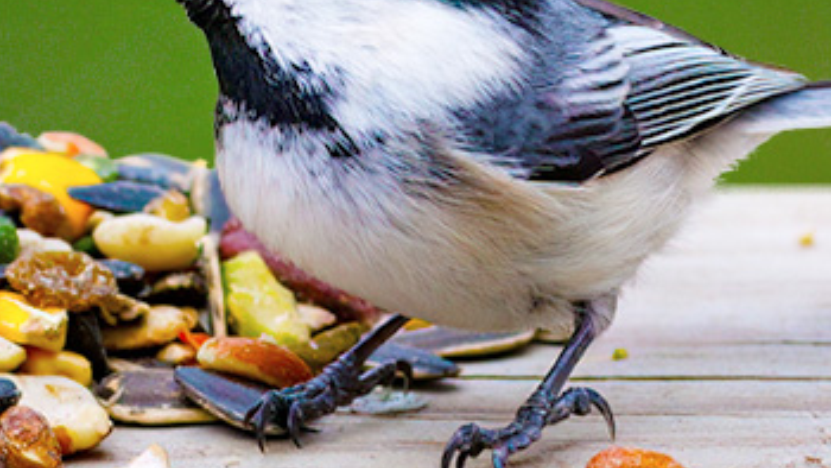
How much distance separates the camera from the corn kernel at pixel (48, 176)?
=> 0.211 m.
